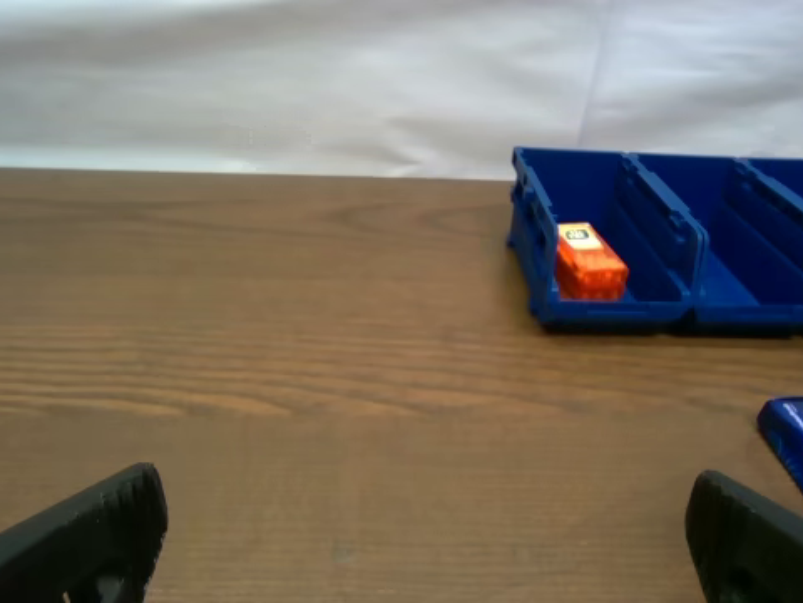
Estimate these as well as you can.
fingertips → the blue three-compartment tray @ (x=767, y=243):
0.431 m
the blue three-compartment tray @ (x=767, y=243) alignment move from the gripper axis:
right: 0.252 m and down: 0.072 m
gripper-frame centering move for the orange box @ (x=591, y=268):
right: 0.103 m and down: 0.072 m
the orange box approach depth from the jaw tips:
0.281 m
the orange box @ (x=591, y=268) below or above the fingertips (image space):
above
